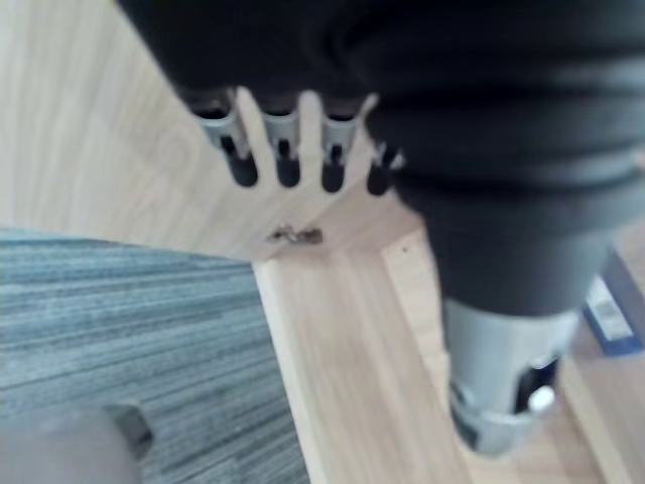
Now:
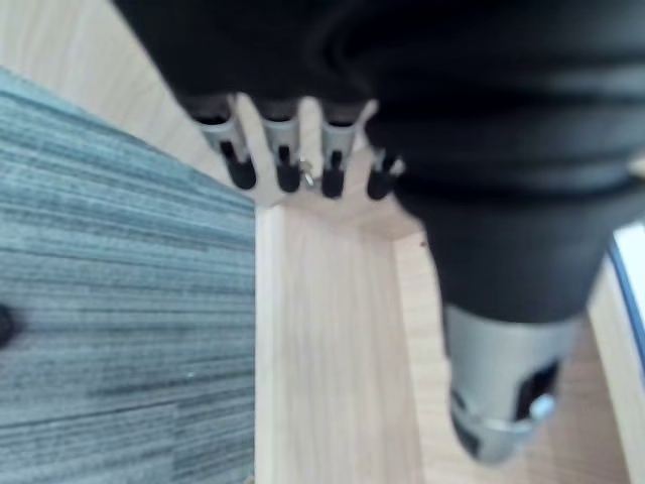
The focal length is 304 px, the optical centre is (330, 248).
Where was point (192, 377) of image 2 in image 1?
[241, 430]
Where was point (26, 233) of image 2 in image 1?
[73, 355]
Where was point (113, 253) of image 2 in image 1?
[146, 347]
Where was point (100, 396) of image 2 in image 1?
[172, 470]
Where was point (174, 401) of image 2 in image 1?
[232, 455]
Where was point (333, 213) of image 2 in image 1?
[320, 248]
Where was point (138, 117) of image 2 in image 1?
[139, 232]
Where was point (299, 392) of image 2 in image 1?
[334, 415]
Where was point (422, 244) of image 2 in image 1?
[406, 249]
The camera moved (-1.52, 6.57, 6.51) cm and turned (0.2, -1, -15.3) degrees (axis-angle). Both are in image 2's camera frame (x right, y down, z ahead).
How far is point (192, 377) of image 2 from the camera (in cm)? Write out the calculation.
Same point in image 1: (241, 430)
Lens distortion: small
Without the rotation = (241, 430) rotated by (-0.2, 1, 15.3) degrees = (202, 401)
Parallax in y = 401 - 377 = 24 px
Pixels from centre = 401 - 248 = 153 px
Depth = (focal length * move down - pixels from centre * move ahead) / parallax = (304 * 6.57 - 153 * 6.51) / 24 = (1997.28 - 996.03) / 24 = 1001.25 / 24 = 41.7 cm
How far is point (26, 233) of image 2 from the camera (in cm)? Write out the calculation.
Same point in image 1: (73, 355)
Lens distortion: small
Without the rotation = (73, 355) rotated by (-0.2, 1, 15.3) degrees = (63, 285)
Parallax in y = 285 - 233 = 52 px
Pixels from centre = 285 - 248 = 37 px
Depth = (focal length * move down - pixels from centre * move ahead) / parallax = (304 * 6.57 - 37 * 6.51) / 52 = (1997.28 - 240.87) / 52 = 1756.41 / 52 = 33.8 cm
